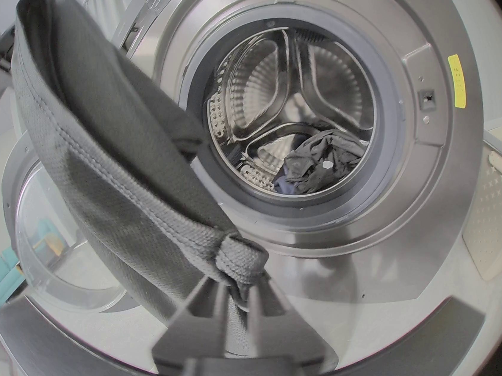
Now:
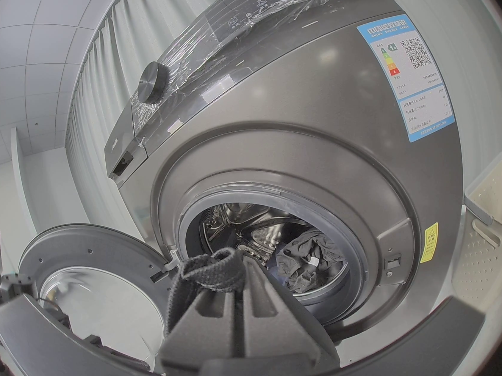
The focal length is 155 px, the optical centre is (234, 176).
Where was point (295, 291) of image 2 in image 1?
[307, 192]
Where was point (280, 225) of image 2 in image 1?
[289, 138]
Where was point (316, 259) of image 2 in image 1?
[330, 163]
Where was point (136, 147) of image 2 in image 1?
[146, 14]
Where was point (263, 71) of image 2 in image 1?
out of view
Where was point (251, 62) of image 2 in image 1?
out of view
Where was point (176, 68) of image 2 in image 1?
out of view
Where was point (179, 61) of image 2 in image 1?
out of view
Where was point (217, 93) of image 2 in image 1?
out of view
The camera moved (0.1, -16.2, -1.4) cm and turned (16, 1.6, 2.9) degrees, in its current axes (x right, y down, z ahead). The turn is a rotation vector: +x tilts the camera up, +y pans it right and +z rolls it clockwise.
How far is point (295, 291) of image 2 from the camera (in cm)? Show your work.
In image 1: (307, 192)
Lens distortion: too large to triangulate
Depth ≈ 29.0 cm
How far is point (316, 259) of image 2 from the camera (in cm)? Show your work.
In image 1: (330, 163)
Lens distortion: too large to triangulate
Depth ≈ 33.2 cm
